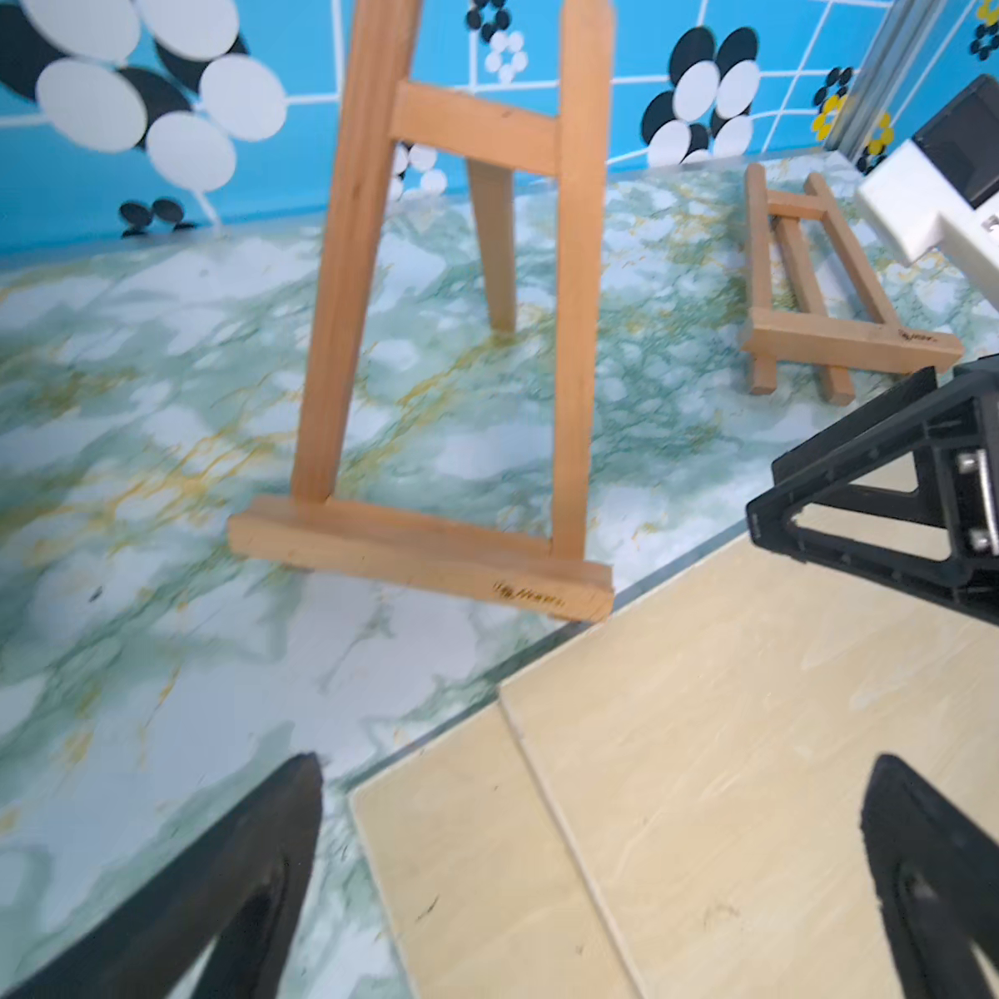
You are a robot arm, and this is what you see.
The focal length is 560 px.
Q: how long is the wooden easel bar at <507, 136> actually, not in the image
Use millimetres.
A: 65 millimetres.
